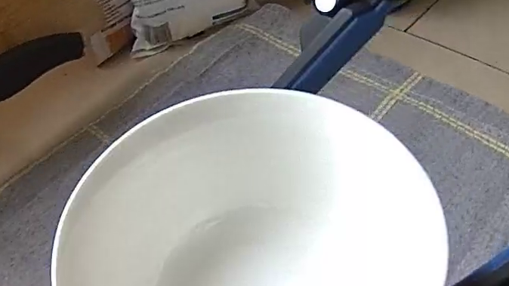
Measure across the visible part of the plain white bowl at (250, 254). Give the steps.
Physical size ≈ 10.4 cm
Edge pixels: (51, 259), (448, 259)
Size in the image = 448 - 51 = 397 px
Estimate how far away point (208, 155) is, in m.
0.181
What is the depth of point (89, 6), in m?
0.381
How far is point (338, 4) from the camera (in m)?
0.165
